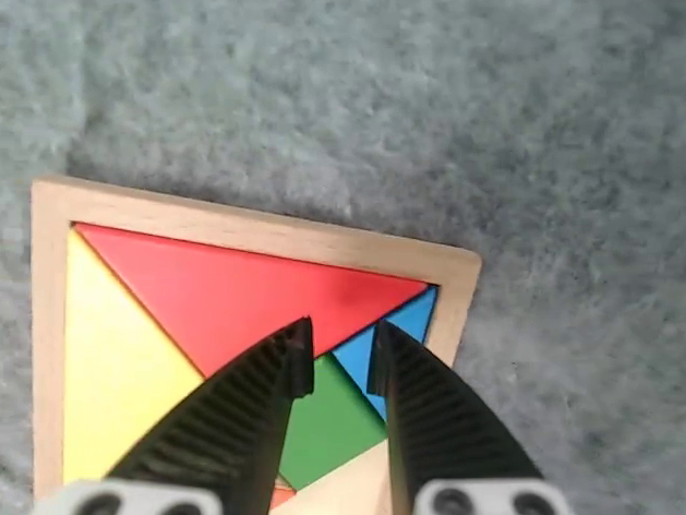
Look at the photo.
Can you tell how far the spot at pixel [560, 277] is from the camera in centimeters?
15.0 centimetres

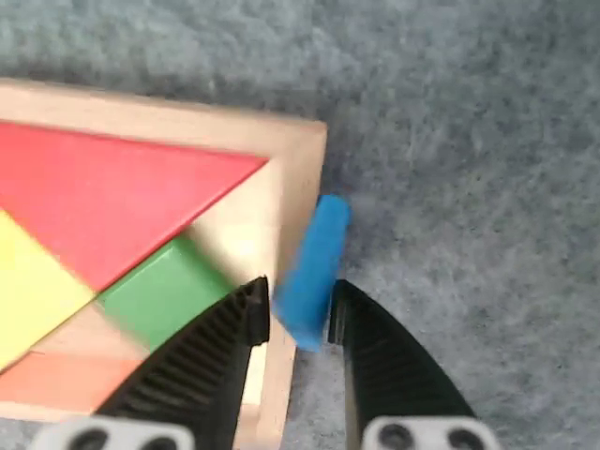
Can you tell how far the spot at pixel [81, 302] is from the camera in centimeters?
14.1 centimetres

